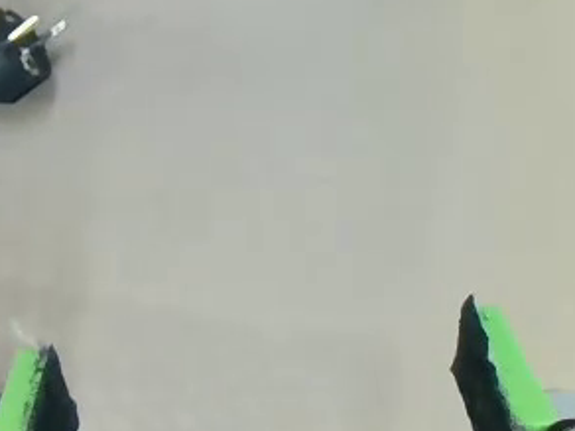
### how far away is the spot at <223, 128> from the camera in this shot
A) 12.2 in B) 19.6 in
A)

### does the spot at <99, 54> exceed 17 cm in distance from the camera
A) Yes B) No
A)

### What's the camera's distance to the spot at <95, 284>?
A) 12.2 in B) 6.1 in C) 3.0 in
A)

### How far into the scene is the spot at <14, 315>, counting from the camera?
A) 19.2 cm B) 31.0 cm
B)

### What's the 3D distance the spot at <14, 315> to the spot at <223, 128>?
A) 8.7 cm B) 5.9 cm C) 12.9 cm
C)

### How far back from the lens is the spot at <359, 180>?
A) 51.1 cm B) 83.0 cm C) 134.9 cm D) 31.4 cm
D)

